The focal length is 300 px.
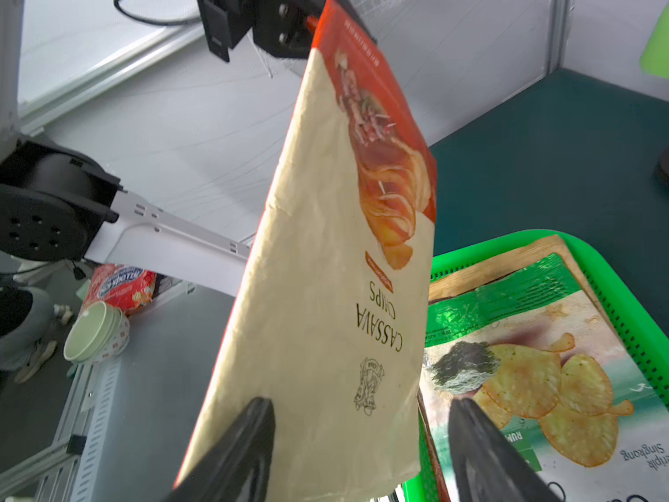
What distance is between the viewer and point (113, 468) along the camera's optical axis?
0.531m

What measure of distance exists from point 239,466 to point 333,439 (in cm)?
5.6

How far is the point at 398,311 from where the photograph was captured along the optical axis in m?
0.177

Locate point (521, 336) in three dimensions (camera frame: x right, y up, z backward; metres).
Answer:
(0.190, -0.081, -0.288)

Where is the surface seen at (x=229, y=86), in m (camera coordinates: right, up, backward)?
(-0.193, 0.287, -0.567)

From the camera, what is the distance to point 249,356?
89mm

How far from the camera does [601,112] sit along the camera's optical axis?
577 millimetres

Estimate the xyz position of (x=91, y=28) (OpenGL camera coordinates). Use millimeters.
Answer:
(-355, 304, -457)

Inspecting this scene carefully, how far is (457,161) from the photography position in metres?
0.652

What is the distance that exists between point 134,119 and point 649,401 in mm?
783

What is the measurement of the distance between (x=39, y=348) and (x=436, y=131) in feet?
3.982

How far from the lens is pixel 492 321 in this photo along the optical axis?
1.014 ft

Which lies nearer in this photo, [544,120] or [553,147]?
[553,147]

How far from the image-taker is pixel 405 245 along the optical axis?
0.198 meters

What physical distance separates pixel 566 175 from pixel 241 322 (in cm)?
64.9

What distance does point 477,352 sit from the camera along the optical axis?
30.1 centimetres

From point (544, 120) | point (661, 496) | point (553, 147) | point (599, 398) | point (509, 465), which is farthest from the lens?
point (544, 120)

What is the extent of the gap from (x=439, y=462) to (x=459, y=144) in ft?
2.037

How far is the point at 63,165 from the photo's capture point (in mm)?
269

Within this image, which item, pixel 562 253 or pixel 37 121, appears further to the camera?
pixel 37 121

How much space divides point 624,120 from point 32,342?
154.1 centimetres

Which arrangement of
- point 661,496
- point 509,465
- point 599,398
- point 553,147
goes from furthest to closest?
point 553,147 → point 599,398 → point 661,496 → point 509,465

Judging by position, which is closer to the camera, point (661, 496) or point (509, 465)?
point (509, 465)
